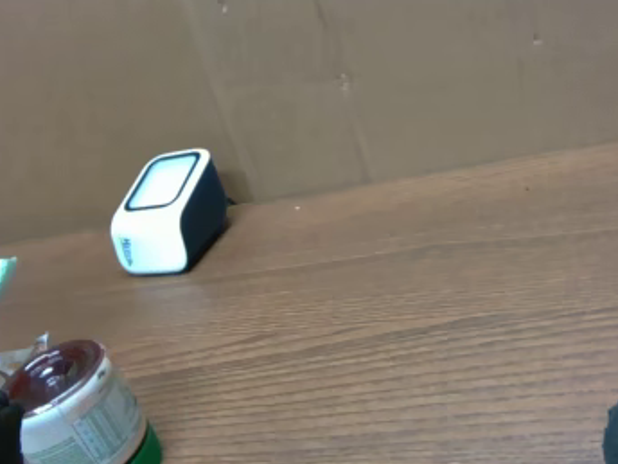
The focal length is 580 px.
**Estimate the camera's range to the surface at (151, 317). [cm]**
53.4cm

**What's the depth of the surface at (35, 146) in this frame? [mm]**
774mm

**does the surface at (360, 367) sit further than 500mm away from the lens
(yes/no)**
no

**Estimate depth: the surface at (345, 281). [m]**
0.486m

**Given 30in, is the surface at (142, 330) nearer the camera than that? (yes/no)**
yes

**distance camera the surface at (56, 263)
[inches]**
28.6in

